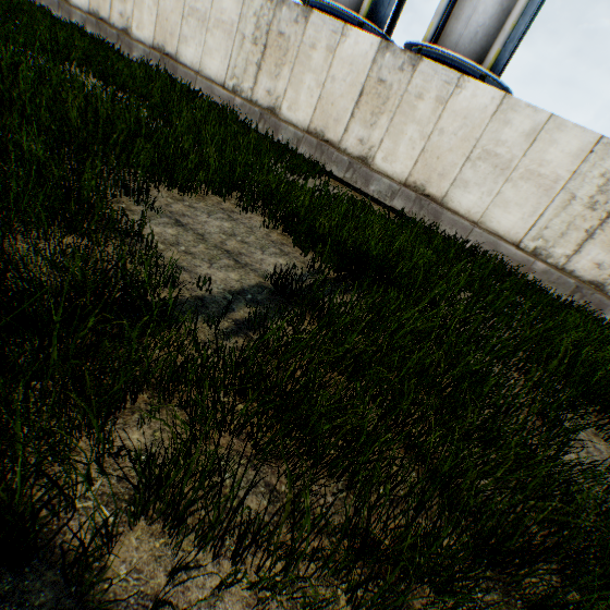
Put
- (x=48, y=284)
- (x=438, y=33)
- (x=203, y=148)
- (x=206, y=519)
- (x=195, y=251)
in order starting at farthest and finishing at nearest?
(x=438, y=33) → (x=203, y=148) → (x=195, y=251) → (x=48, y=284) → (x=206, y=519)

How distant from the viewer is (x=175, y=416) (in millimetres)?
1676

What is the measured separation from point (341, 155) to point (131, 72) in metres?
6.53

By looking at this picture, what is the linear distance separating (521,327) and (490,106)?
632cm

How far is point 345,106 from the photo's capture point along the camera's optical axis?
35.6 feet

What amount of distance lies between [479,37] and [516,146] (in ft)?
26.0

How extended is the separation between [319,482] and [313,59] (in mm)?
12265

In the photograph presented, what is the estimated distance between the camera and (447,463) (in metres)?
2.16

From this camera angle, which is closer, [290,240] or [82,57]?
[290,240]

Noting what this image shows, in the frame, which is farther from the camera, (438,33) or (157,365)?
(438,33)

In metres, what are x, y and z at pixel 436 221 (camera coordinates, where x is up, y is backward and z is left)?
(2.44, -10.41, -3.90)

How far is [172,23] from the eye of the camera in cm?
1299

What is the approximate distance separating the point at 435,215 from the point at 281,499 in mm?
10028

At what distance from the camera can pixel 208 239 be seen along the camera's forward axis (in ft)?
14.5

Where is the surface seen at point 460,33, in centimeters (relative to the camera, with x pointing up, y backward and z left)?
(1056, -1404, -607)

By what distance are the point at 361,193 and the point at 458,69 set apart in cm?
769

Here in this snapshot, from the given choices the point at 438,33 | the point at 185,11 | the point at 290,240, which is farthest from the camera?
the point at 438,33

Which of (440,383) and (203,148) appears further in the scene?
(203,148)

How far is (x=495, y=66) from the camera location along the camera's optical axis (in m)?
14.5

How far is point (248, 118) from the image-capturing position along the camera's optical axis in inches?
492

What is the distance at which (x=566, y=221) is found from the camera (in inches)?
352

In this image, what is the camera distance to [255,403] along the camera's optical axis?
2.52 metres

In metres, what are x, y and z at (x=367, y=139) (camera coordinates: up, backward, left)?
(4.97, -10.80, -1.90)
